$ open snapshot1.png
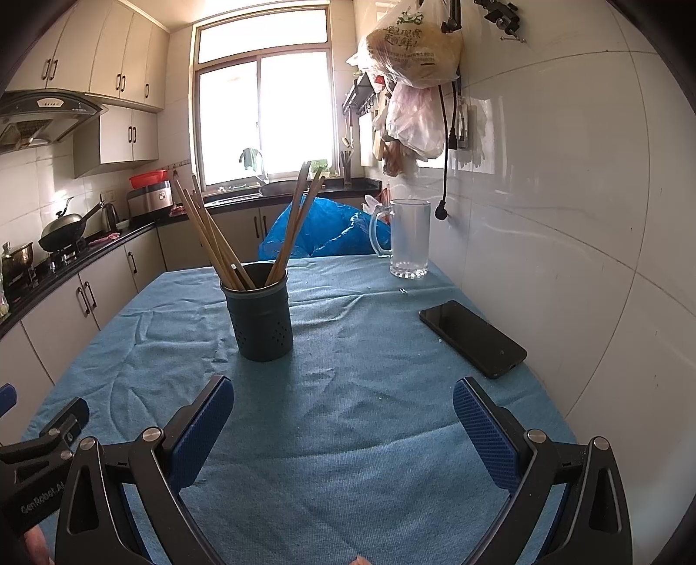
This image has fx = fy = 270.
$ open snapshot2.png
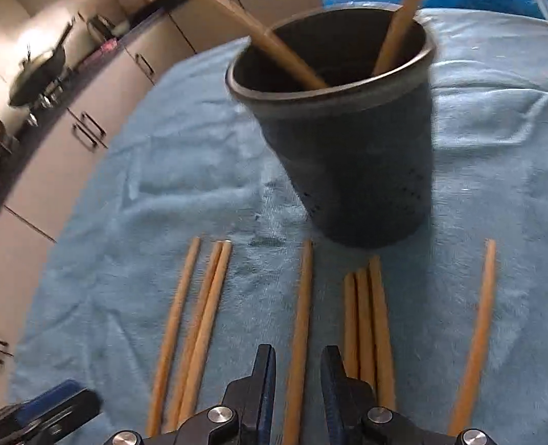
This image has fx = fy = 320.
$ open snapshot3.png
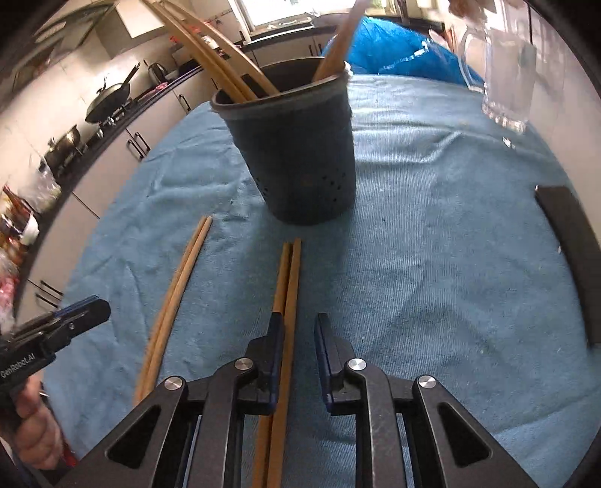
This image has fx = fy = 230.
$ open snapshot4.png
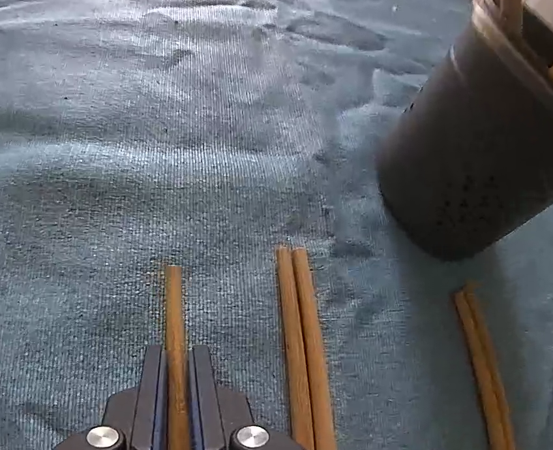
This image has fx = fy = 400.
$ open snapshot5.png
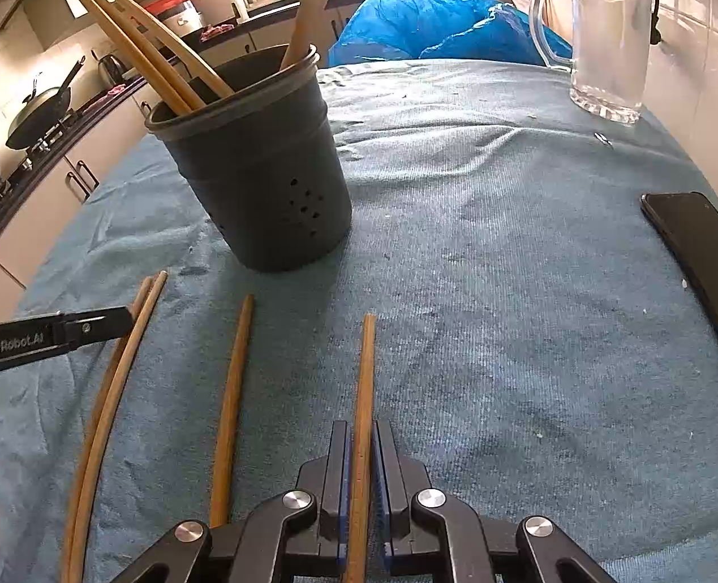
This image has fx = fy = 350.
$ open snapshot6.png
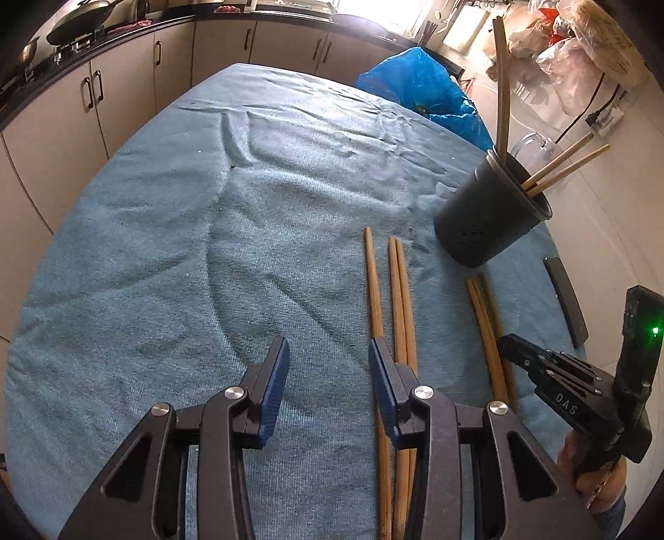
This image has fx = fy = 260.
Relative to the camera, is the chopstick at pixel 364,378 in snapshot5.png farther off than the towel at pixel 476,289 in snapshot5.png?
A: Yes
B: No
B
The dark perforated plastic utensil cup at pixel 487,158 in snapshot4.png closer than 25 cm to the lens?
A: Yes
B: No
A
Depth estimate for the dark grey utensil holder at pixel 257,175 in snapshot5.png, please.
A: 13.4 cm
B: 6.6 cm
A
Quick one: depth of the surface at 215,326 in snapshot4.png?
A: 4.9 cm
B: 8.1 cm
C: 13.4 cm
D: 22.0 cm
C
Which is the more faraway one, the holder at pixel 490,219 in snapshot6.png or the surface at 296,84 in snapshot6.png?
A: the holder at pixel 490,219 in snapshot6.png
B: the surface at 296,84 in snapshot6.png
B
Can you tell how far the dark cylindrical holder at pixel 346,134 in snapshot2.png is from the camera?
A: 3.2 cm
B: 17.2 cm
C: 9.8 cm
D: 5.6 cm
C
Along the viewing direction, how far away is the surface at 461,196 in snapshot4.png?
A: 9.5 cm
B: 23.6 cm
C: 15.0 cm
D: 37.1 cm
C
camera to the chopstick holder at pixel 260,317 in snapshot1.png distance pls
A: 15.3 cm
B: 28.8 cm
B
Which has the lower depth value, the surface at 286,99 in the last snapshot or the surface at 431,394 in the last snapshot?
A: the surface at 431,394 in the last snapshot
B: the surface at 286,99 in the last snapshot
A
